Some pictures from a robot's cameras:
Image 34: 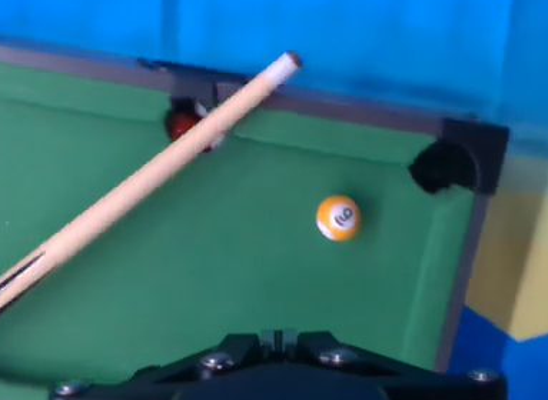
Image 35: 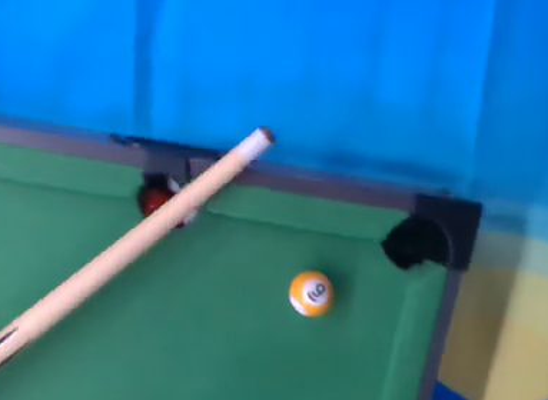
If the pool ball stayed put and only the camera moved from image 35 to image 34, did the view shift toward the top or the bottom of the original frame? the bottom
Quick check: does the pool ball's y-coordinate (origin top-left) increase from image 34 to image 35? yes
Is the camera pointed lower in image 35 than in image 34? no
